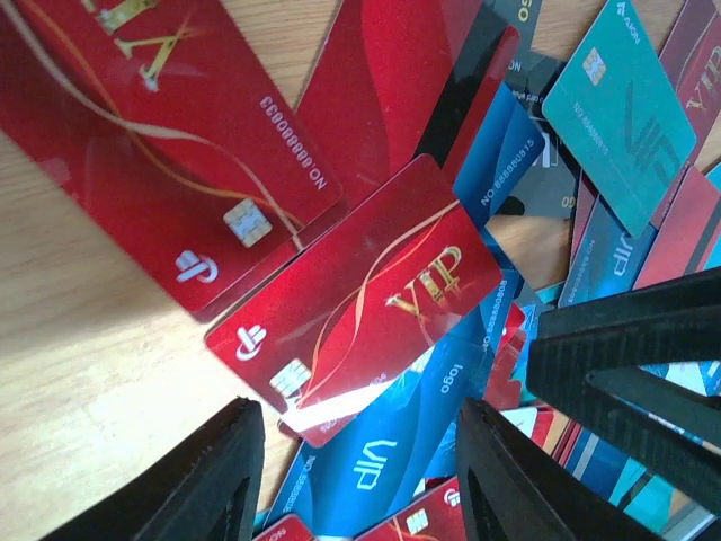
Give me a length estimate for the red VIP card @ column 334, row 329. About 0.084 m.
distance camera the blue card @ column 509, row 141 Its depth is about 0.143 m.
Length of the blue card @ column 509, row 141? around 0.039 m
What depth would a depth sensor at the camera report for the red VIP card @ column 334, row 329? Its depth is about 0.134 m.
